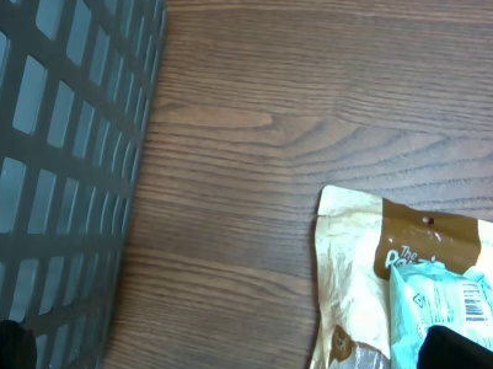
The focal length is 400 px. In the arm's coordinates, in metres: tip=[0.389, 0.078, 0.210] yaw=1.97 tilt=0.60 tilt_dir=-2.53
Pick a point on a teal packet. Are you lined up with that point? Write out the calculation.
Teal packet: at (440, 297)
Where the gripper would land if lowered straight down: (257, 283)
Offset right in the image ≈ 0.115 m
Offset up in the image ≈ -0.004 m
Image right, in the arm's axes = (cos(yaw), sin(yaw)) = (cos(1.97), sin(1.97)) = (-0.389, 0.921)
Image up, in the arm's axes = (-sin(yaw), cos(yaw)) = (-0.921, -0.389)
Move = offset right × image right + offset up × image up = 0.115 × (-0.389, 0.921) + (-0.004) × (-0.921, -0.389) = (-0.041, 0.107) m
Goal = tip + move = (0.389, 0.078) + (-0.041, 0.107) = (0.348, 0.185) m
Distance to move = √((-0.041)² + 0.107²) = 0.115 m
Lined up (within 0.02 m)? 0.115 ≥ 0.02, so no
